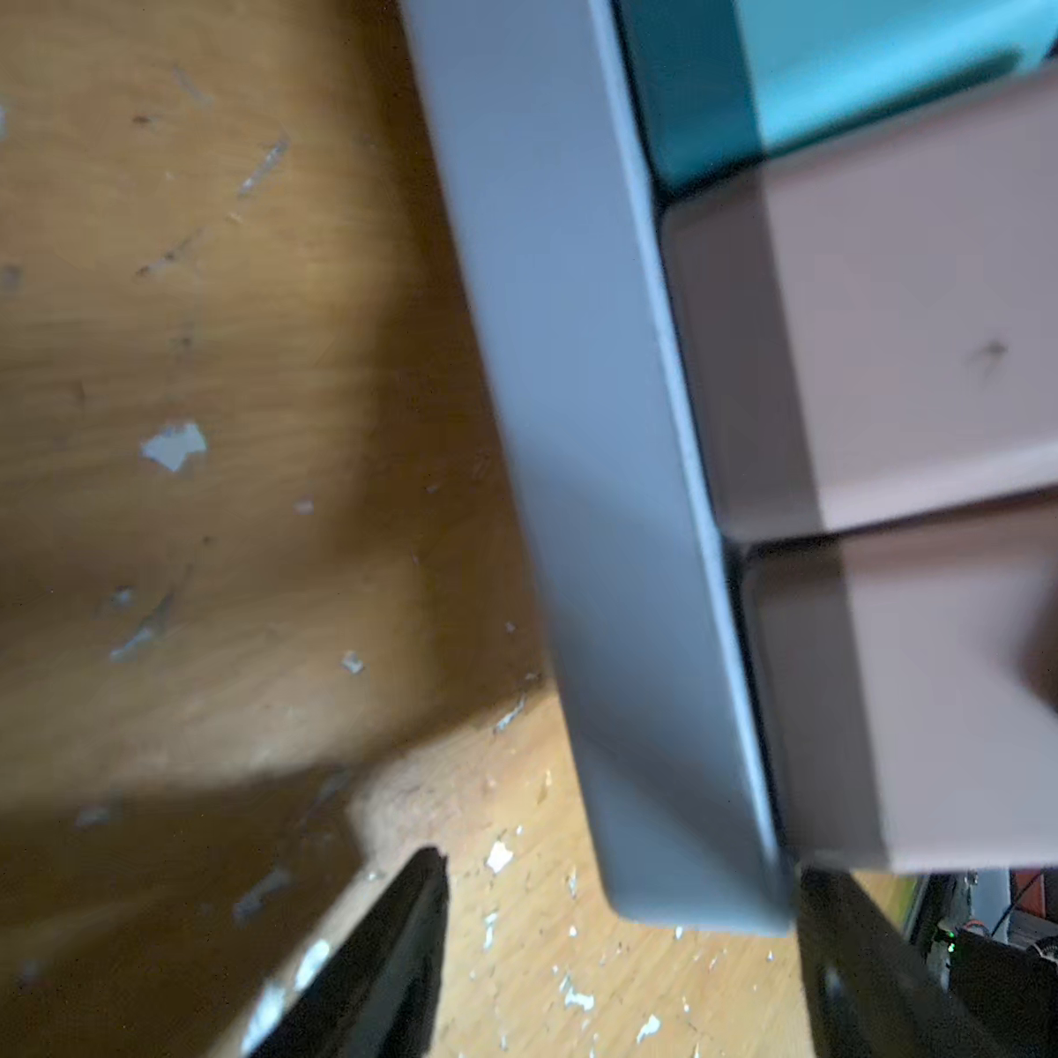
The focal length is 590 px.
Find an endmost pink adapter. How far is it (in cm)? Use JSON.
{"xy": [933, 713], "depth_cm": 7.1}
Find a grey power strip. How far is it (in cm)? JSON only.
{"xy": [568, 413], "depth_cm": 7.4}
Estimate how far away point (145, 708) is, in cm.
7.7
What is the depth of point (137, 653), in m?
0.076
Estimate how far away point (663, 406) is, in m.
0.070
